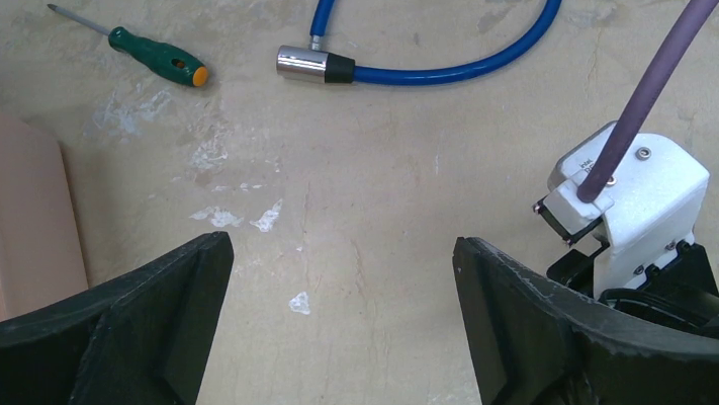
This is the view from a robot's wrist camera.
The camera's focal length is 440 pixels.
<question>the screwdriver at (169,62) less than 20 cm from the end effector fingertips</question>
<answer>No</answer>
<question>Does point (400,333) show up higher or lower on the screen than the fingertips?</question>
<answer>Lower</answer>
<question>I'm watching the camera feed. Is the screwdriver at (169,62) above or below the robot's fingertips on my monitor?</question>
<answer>Above</answer>
